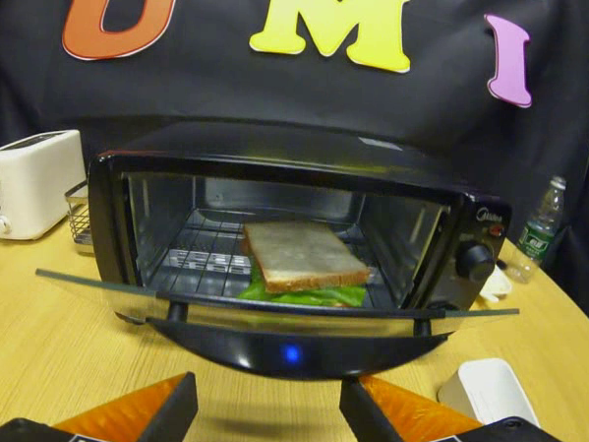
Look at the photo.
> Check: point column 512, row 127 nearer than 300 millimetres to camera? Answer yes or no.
No
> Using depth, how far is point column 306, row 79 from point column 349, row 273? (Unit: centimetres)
About 45.7 centimetres apart.
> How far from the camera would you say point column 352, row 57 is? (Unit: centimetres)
Approximately 52.5 centimetres.
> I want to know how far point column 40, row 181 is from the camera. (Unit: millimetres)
Approximately 359 millimetres.
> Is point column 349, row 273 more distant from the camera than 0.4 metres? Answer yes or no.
No
